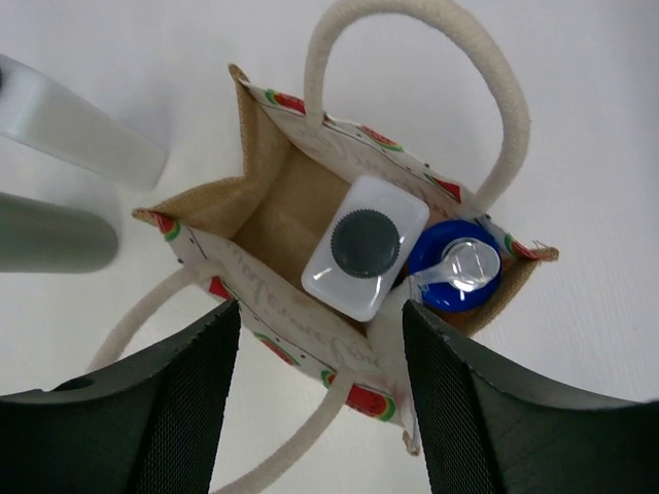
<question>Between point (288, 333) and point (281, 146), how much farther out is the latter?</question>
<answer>Around 5.3 centimeters, I think.</answer>
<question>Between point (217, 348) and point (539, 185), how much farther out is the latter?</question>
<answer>Around 25.0 centimeters, I think.</answer>
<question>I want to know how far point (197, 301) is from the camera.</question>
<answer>Looks like 38.6 centimeters.</answer>
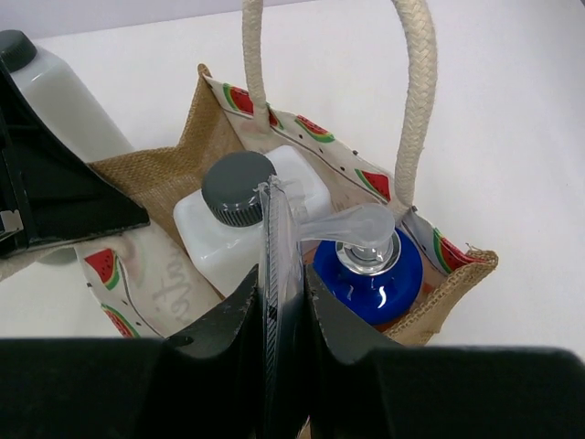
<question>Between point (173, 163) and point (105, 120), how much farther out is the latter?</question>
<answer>Around 8.8 centimeters, I think.</answer>
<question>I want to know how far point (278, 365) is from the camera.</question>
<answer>Looks like 9.1 centimeters.</answer>
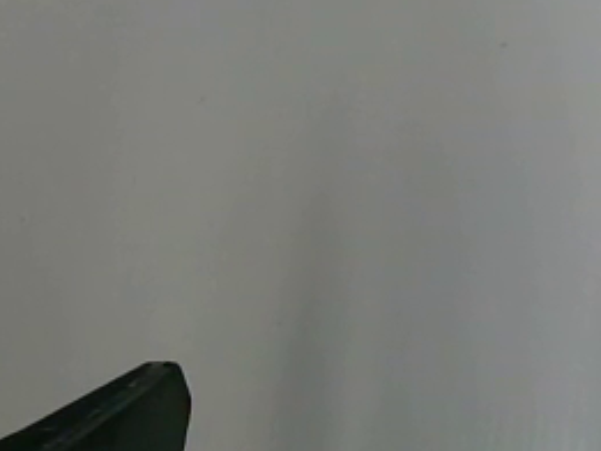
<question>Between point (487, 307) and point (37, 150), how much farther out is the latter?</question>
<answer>Around 5.6 centimeters, I think.</answer>
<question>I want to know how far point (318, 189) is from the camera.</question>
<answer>Looks like 39.4 centimeters.</answer>
